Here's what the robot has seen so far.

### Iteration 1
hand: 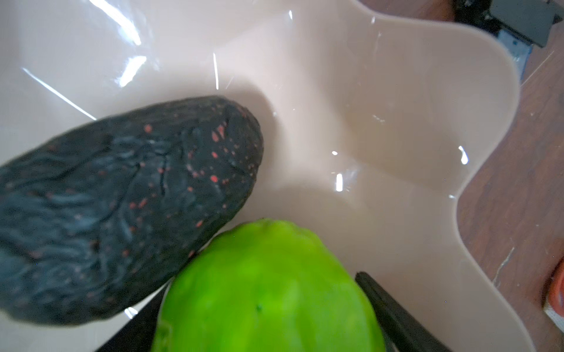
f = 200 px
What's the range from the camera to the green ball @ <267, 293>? The range from the camera to the green ball @ <267, 293> is 6.3 centimeters.
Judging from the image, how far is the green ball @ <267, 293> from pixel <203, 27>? The straight-line distance between the green ball @ <267, 293> and pixel <203, 27> is 9.4 centimeters.

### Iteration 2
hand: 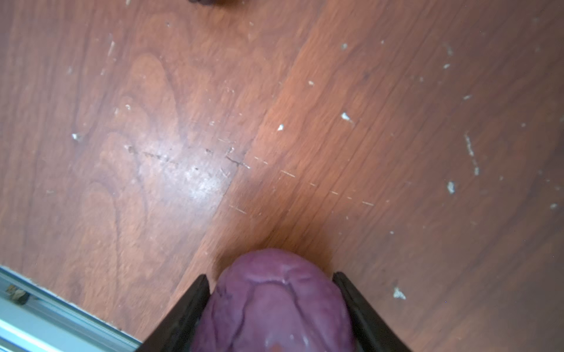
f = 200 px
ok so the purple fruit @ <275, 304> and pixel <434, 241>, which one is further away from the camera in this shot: Of the purple fruit @ <275, 304> and pixel <434, 241>, the one farther from the camera is pixel <434, 241>.

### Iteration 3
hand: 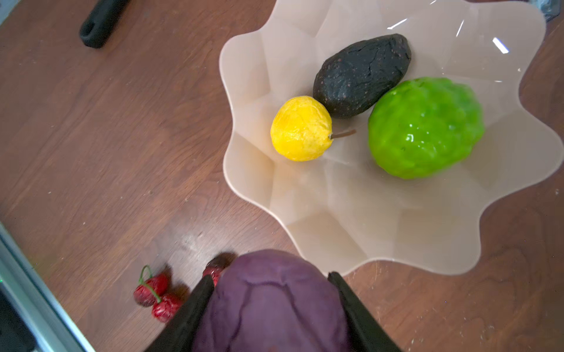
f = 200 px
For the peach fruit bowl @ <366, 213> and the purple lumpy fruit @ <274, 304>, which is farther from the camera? Between the purple lumpy fruit @ <274, 304> and the peach fruit bowl @ <366, 213>, the one that lies farther from the camera is the peach fruit bowl.
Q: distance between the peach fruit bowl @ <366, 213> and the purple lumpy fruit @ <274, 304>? The estimated distance from the purple lumpy fruit @ <274, 304> to the peach fruit bowl @ <366, 213> is 14.9 centimeters.

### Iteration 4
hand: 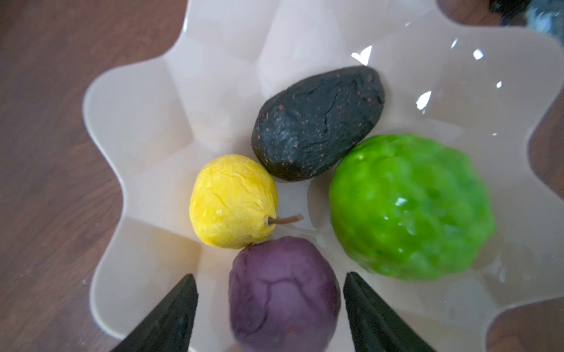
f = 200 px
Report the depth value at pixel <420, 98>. Seen from the camera, pixel <420, 98> lies at a depth of 13.0 centimeters.
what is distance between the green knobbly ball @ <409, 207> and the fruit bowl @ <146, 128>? The segment joining the green knobbly ball @ <409, 207> and the fruit bowl @ <146, 128> has a length of 14.1 centimeters.
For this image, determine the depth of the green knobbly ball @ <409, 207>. The distance between the lens and the green knobbly ball @ <409, 207> is 8.3 centimeters.

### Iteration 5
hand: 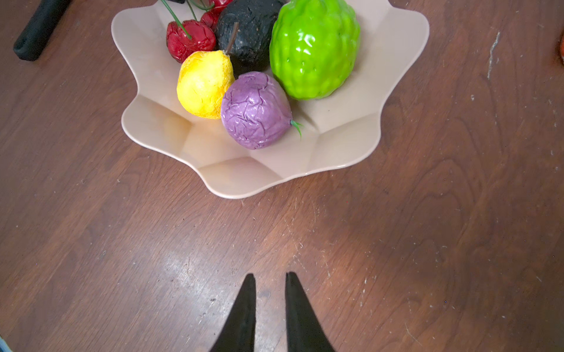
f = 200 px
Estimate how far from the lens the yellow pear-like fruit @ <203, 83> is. From the viewpoint of this photo, the yellow pear-like fruit @ <203, 83> is 16.5 centimeters away.
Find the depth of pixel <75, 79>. The z-distance from the camera to pixel <75, 79> is 25.9 centimeters.
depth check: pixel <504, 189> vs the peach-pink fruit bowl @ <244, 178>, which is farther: Checking pixel <504, 189> against the peach-pink fruit bowl @ <244, 178>, the farther from the camera turns out to be pixel <504, 189>.

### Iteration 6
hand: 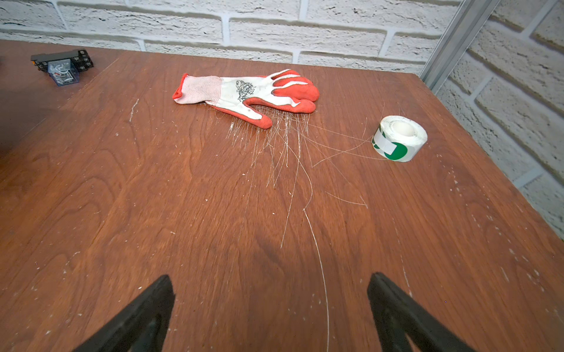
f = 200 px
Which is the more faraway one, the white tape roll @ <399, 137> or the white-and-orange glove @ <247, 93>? Ranking the white tape roll @ <399, 137> and the white-and-orange glove @ <247, 93> by depth, the farther comes out as the white-and-orange glove.
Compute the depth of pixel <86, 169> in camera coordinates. From where the picture was taken, pixel <86, 169> is about 21.6 centimeters away.
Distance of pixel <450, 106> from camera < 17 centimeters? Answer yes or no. no
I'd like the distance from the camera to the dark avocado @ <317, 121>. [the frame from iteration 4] The dark avocado @ <317, 121> sits 10.5 centimeters from the camera.
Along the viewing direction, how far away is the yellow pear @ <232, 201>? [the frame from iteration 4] The range from the camera to the yellow pear @ <232, 201> is 9.9 centimeters.
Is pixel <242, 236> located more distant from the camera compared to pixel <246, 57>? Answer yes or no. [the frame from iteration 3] yes
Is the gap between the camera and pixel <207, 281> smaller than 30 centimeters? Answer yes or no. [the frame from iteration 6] yes
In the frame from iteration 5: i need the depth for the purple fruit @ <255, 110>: The purple fruit @ <255, 110> appears at a camera distance of 14.8 centimeters.
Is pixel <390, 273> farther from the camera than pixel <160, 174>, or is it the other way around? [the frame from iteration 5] For pixel <390, 273> versus pixel <160, 174>, the deeper object is pixel <160, 174>.
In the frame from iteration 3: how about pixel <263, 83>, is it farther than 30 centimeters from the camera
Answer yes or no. no
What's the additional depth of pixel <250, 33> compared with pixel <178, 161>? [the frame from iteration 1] Along the optical axis, pixel <250, 33> is offset behind pixel <178, 161> by 2.1 centimeters.
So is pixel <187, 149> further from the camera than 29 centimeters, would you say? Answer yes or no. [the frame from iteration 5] no
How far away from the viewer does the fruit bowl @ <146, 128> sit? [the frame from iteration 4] The z-distance from the camera to the fruit bowl @ <146, 128> is 11.7 centimeters.
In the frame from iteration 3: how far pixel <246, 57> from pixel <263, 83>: Between pixel <246, 57> and pixel <263, 83>, the distance is 2.6 centimeters.
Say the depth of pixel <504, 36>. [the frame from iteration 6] As far as I can tell, pixel <504, 36> is 30.2 centimeters from the camera.
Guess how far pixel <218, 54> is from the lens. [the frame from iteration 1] Pixel <218, 54> is at a depth of 8.3 centimeters.
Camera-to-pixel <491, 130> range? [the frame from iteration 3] From where the picture was taken, pixel <491, 130> is about 16.1 centimeters away.
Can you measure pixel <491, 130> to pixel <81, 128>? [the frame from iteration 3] Pixel <491, 130> and pixel <81, 128> are 42.9 centimeters apart.
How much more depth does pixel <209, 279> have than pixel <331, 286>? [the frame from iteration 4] Along the depth axis, pixel <209, 279> lies beyond pixel <331, 286> by 3.9 centimeters.
